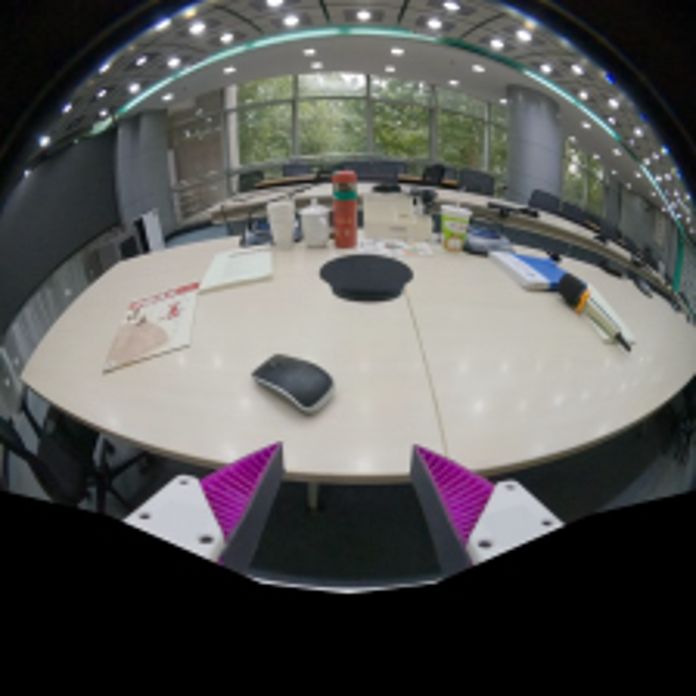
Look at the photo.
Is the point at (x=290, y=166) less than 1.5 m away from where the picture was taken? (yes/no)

No.

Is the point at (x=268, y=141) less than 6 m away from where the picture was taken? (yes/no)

Yes.

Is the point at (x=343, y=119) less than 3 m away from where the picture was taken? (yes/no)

No.

